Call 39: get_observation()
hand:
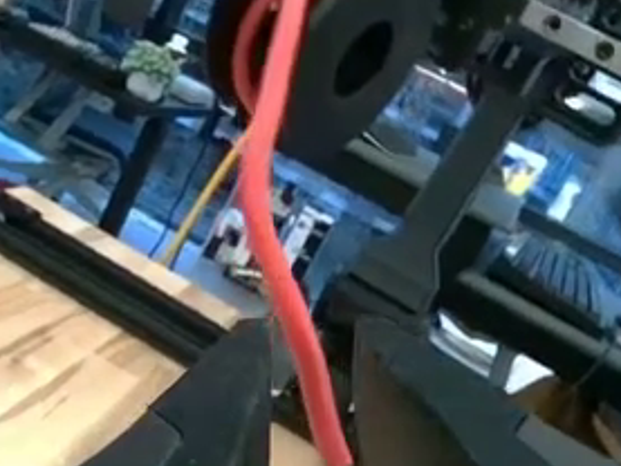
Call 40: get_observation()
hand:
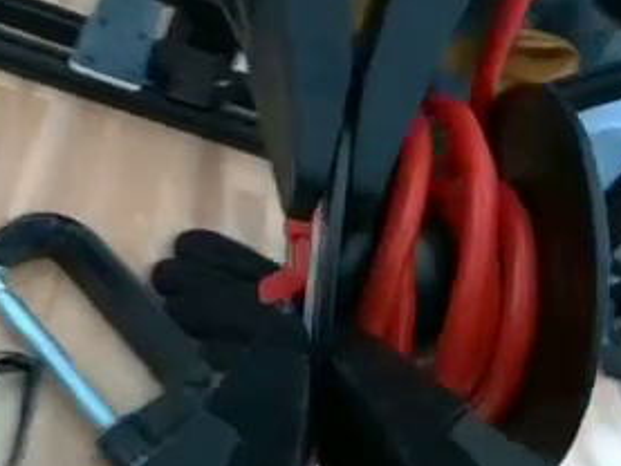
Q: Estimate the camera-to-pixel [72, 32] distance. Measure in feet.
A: Approximately 1.7 feet.
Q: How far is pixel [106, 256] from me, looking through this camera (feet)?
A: Approximately 1.3 feet.
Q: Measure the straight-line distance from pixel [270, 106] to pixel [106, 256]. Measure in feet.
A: Approximately 1.1 feet.
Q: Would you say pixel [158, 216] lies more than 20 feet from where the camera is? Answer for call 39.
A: No.
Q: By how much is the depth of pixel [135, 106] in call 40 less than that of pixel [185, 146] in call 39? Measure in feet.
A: 9.2 feet.
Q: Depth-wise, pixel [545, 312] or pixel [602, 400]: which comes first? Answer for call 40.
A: Pixel [545, 312].
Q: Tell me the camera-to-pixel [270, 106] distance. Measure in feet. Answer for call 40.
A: Approximately 0.3 feet.
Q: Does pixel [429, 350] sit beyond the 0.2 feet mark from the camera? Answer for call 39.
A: Yes.
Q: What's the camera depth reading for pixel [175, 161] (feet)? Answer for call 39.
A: Approximately 10.9 feet.
